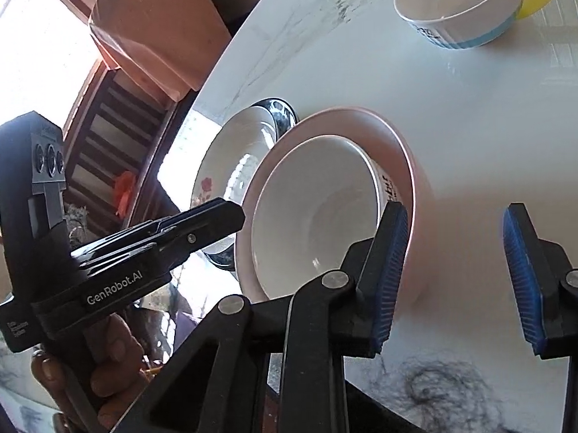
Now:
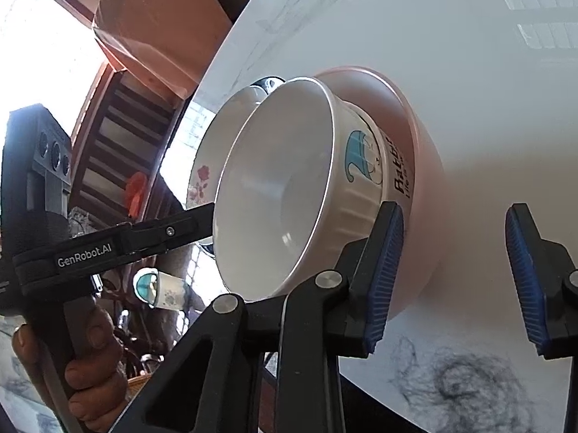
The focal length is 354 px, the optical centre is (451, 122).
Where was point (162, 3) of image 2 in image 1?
[159, 4]
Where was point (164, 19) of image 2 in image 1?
[160, 21]
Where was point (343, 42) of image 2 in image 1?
[343, 69]
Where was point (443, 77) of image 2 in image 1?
[436, 112]
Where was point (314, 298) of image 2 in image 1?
on the gripper
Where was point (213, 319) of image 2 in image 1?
on the gripper
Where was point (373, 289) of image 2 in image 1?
on the gripper
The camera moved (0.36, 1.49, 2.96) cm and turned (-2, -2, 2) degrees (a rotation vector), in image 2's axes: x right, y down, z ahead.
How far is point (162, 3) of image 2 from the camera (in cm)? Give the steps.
Match in image 1: (159, 4)
Lens distortion: too large to triangulate
Depth by eye: about 146.2 cm
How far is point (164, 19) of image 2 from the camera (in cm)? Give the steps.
Match in image 1: (160, 21)
Lens distortion: too large to triangulate
Depth by eye: about 149.6 cm
